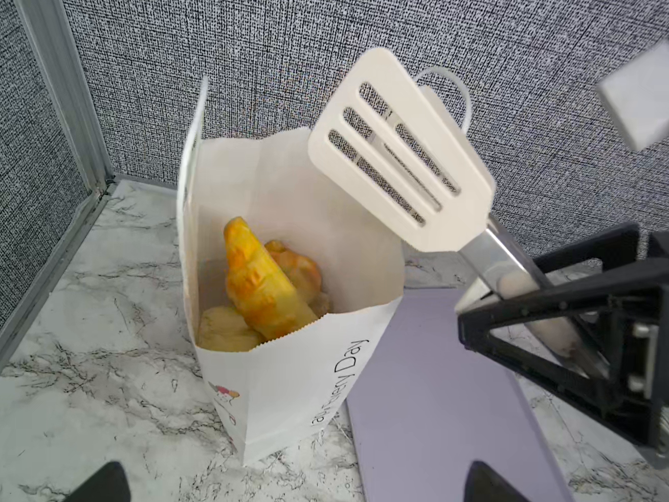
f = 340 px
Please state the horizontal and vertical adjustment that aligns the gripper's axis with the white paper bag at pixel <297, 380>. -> Right by 6 mm / down by 91 mm.
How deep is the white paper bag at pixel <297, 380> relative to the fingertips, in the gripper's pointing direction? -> 142 mm.
